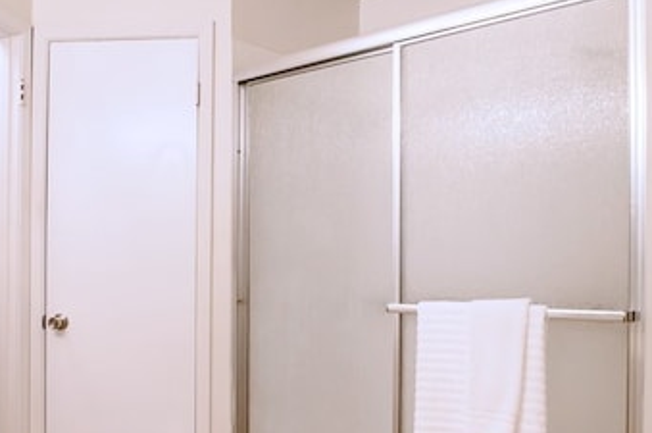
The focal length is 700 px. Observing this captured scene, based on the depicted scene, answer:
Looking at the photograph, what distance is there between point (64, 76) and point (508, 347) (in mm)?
1912

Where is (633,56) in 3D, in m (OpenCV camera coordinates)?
(0.72, -0.37, 1.67)

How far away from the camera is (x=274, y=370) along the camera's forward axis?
2485mm

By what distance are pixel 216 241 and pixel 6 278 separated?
0.81m

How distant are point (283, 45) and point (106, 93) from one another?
74 cm

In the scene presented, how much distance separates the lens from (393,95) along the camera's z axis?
2.17 meters

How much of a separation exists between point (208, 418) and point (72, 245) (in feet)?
2.71

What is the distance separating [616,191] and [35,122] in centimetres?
205

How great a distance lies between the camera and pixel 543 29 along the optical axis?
1845 mm

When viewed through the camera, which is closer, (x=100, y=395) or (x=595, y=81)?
(x=595, y=81)

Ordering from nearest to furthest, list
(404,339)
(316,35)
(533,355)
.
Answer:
1. (533,355)
2. (404,339)
3. (316,35)

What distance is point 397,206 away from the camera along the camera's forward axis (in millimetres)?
2130

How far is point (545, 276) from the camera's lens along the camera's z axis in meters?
1.81

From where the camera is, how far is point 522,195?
1.86 m

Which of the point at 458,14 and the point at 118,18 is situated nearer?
the point at 458,14

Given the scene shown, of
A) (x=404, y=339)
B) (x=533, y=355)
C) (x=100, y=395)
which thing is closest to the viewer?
(x=533, y=355)

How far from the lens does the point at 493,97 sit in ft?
6.33

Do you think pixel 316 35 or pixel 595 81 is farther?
pixel 316 35

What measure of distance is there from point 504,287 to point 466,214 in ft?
0.77

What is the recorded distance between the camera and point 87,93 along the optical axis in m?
2.64

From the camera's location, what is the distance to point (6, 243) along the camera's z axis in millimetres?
2591

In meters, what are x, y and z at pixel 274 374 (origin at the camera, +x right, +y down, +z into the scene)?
(-0.19, 0.57, 2.48)

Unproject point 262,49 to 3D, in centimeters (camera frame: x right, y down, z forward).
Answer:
(-25, -66, 277)
